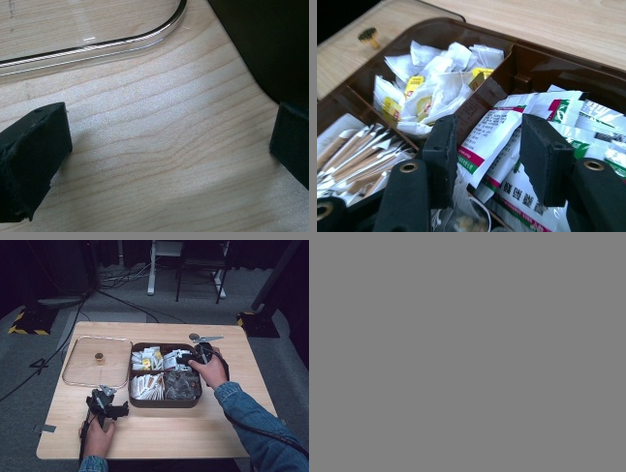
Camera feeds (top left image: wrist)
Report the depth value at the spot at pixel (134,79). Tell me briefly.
Depth: 4.4 inches.

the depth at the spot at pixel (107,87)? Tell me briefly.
Its depth is about 4.3 inches.

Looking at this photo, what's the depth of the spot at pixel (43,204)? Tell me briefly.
Close to 3.5 inches.

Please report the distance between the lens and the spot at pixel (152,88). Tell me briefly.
Estimated at 4.3 inches.

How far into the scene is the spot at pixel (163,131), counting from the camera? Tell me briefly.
4.0 inches from the camera.

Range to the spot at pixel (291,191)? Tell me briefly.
About 3.6 inches from the camera.

